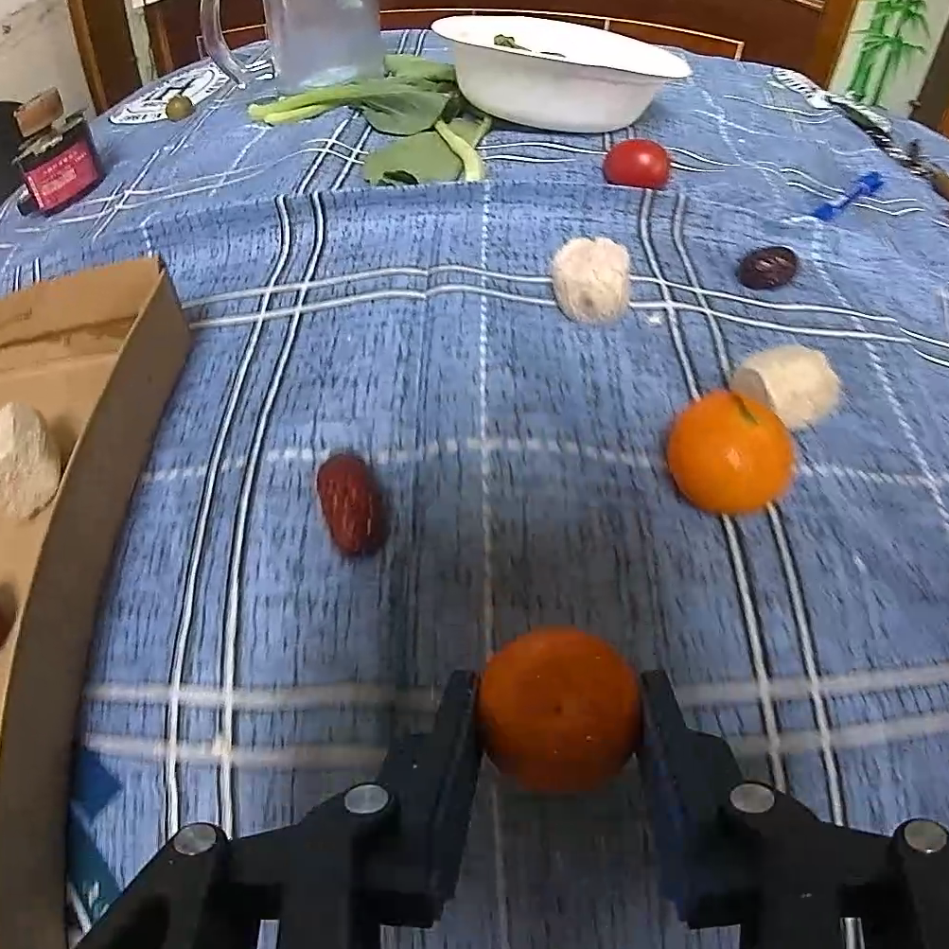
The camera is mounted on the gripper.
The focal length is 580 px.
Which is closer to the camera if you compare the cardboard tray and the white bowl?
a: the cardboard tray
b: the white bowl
a
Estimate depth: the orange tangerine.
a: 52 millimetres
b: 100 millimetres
b
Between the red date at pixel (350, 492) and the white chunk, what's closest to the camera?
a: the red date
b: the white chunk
a
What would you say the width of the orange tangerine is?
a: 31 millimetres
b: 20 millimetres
a
